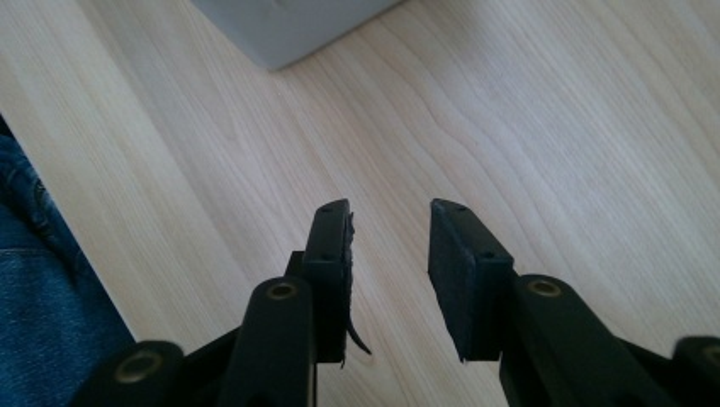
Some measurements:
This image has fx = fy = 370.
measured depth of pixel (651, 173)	0.204 metres
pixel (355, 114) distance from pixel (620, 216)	0.161 metres
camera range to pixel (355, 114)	0.219 metres
